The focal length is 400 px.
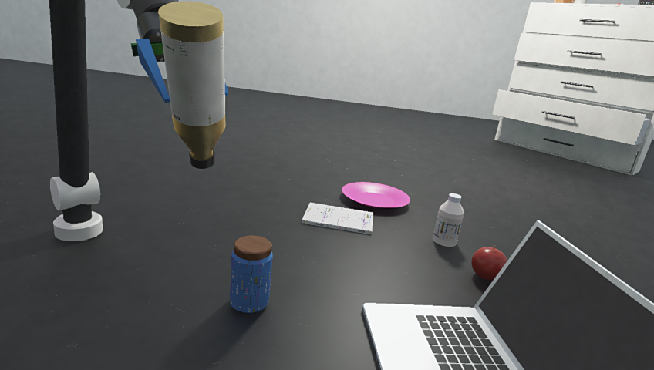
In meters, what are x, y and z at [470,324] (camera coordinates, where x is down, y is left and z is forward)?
(0.245, -0.252, 0.711)

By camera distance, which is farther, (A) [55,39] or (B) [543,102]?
(B) [543,102]

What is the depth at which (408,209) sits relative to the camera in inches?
48.36

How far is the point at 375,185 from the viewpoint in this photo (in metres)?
1.35

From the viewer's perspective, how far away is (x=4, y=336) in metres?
0.57

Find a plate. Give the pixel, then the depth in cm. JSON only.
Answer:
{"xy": [375, 195], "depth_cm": 129.8}

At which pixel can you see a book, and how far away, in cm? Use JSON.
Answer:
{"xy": [338, 218], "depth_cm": 107.8}

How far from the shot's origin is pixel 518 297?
675 mm

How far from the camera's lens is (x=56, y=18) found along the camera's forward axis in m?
0.67

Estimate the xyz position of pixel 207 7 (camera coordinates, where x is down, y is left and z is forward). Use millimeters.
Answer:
(-174, 116, 394)

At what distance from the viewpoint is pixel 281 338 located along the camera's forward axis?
637 mm

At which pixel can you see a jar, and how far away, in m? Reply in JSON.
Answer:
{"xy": [251, 274], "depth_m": 0.653}

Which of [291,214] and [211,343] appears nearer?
[211,343]

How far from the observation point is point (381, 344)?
0.64 meters

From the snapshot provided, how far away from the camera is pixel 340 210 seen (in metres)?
1.13

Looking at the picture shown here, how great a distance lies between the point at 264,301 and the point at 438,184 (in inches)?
38.85

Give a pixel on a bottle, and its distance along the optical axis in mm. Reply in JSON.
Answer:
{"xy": [195, 75], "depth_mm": 393}

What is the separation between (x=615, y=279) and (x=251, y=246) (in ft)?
1.73

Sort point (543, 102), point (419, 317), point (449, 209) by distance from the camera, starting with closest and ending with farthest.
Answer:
point (419, 317) < point (449, 209) < point (543, 102)

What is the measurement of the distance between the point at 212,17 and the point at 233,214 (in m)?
0.72

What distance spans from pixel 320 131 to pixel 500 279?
1521mm
